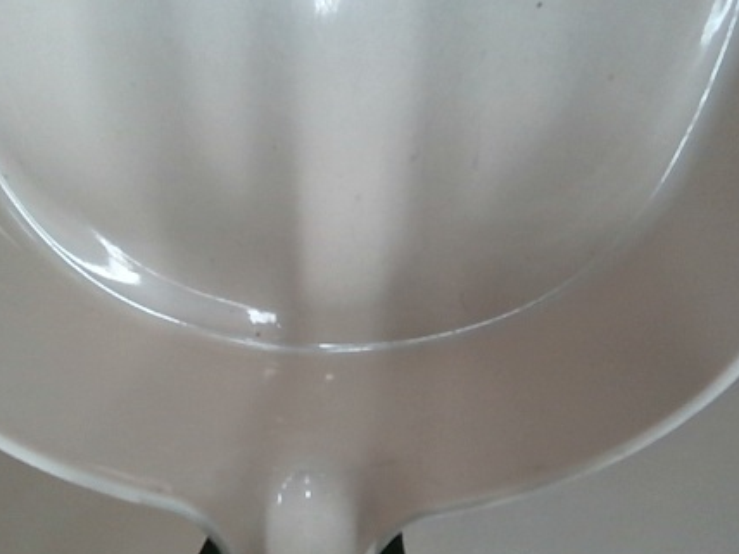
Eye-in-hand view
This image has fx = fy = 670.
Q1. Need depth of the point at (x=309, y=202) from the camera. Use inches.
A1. That's 7 in.

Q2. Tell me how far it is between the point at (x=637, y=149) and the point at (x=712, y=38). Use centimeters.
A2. About 3 cm.

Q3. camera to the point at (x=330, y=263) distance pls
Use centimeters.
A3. Depth: 18 cm.

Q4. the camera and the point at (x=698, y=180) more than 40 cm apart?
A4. no

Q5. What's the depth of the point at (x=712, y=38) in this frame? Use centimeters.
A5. Maybe 17 cm.

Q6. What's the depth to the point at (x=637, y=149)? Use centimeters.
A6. Somewhere near 17 cm.

